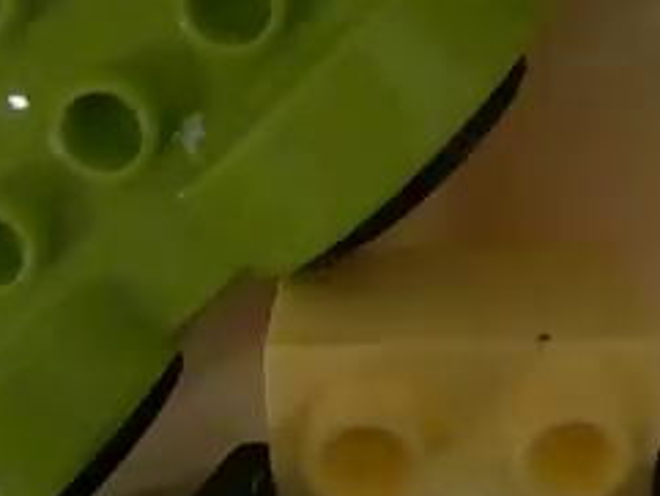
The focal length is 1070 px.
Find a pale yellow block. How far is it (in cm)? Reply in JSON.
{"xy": [464, 398], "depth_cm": 8.6}
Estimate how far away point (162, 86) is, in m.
0.088
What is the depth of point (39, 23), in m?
0.087
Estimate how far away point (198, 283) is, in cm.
9.4
